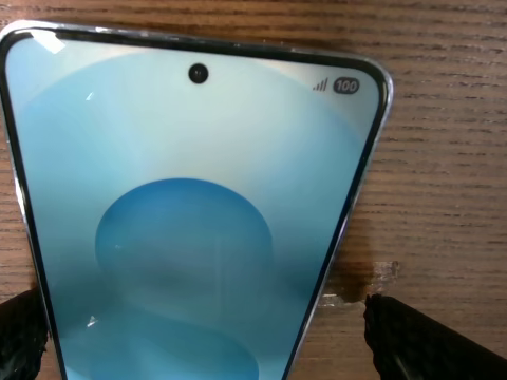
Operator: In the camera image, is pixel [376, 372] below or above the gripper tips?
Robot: below
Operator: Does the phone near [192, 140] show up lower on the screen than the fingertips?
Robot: no
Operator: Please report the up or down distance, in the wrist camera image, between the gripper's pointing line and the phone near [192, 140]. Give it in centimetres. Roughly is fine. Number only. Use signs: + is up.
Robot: 5
